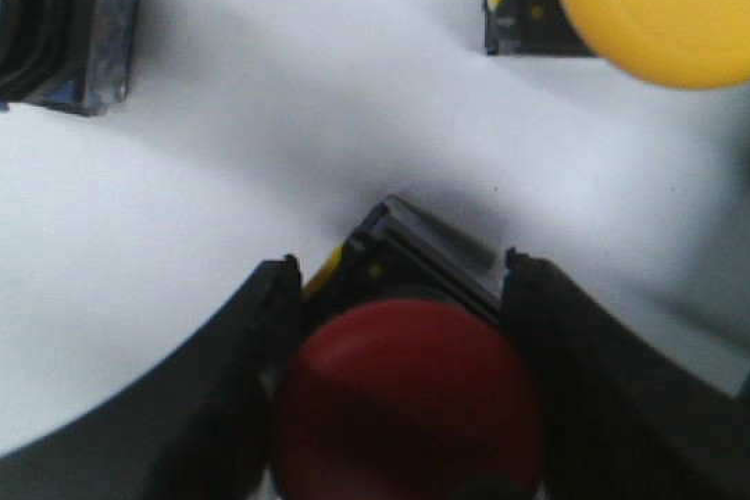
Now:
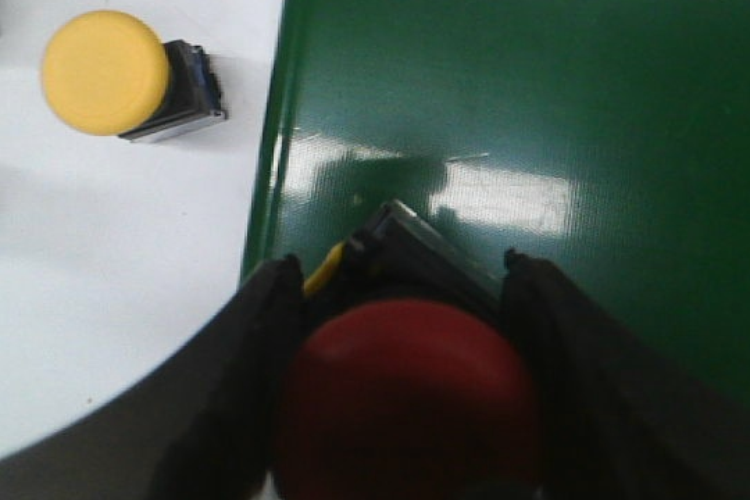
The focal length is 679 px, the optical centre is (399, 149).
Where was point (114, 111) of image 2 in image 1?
[712, 40]
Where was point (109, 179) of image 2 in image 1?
[395, 92]
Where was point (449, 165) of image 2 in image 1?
out of view
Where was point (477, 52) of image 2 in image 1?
out of view
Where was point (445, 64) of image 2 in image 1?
out of view
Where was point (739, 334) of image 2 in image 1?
out of view
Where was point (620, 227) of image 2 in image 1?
out of view
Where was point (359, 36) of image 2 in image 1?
out of view
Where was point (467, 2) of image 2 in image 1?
out of view
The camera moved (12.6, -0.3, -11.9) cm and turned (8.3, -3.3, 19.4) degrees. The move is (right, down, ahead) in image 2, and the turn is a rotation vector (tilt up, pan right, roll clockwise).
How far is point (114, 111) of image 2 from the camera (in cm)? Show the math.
Match in image 1: (712, 40)
Lens distortion: small
Without the rotation = (712, 40) rotated by (-8.3, 3.3, -19.4) degrees = (714, 32)
Parallax in x = 714 − 114 = 600 px
Pixels from centre = 714 − 399 = 315 px
Depth = (focal length × move right − pixels from centre × move ahead) ÷ parallax = (679 × 12.6 − 315 × (-11.9)) ÷ 600 = (8555.4 − (-3748.5)) ÷ 600 = 12303.9 ÷ 600 = 20.5 cm
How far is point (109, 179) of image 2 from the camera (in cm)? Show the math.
Match in image 1: (395, 92)
Lens distortion: small
Without the rotation = (395, 92) rotated by (-8.3, 3.3, -19.4) degrees = (431, 187)
Parallax in x = 431 − 109 = 322 px
Pixels from centre = 431 − 399 = 32 px
Depth = (focal length × move right − pixels from centre × move ahead) ÷ parallax = (679 × 12.6 − 32 × (-11.9)) ÷ 322 = (8555.4 − (-380.8)) ÷ 322 = 8936.2 ÷ 322 = 27.8 cm
